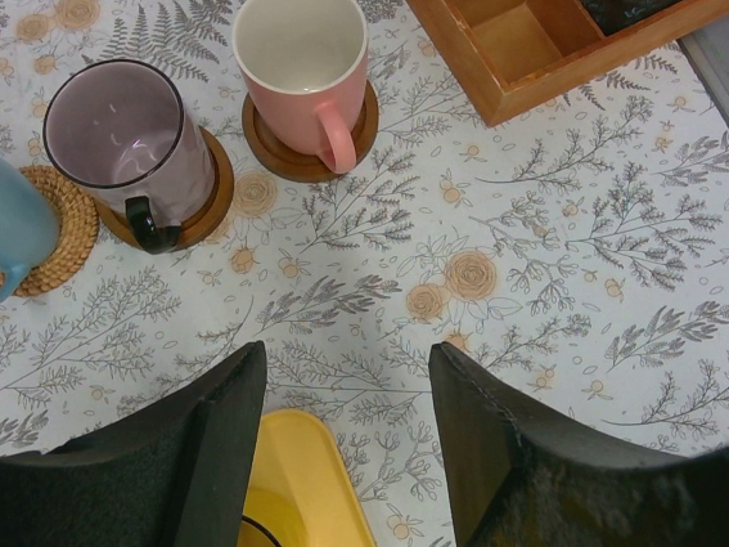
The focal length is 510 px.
What's the distance to the point at (x=163, y=475) from the camera position?
70 mm.
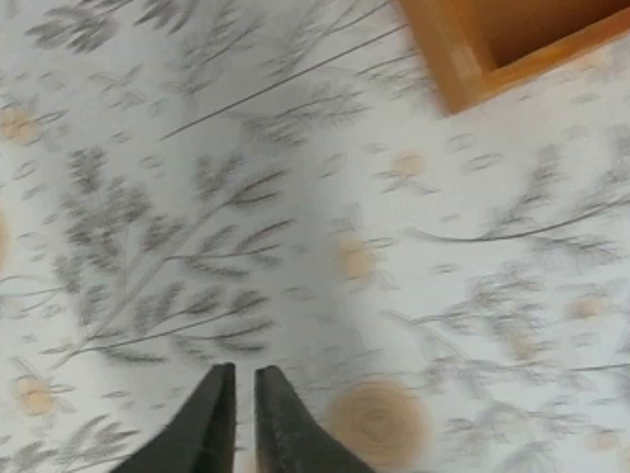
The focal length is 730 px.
What's the distance to the point at (x=440, y=186) from the camera position?
288 mm.
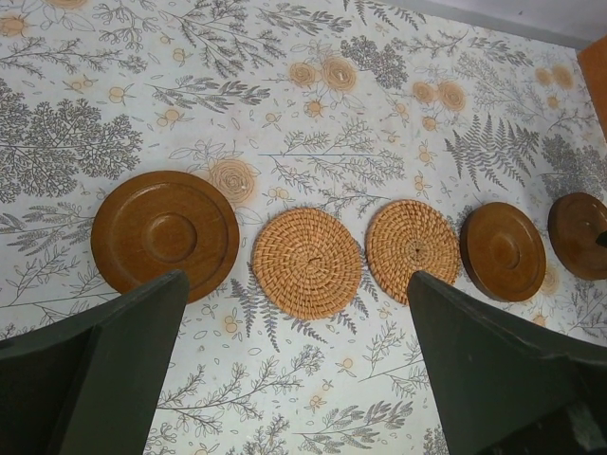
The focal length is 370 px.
What's the distance to the point at (x=20, y=389) from the camera position?
63 mm.
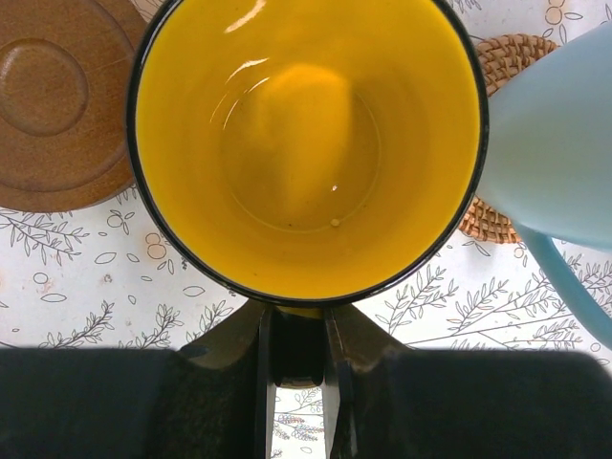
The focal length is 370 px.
What's the distance to the point at (x=373, y=369) from the camera position?
42 mm.
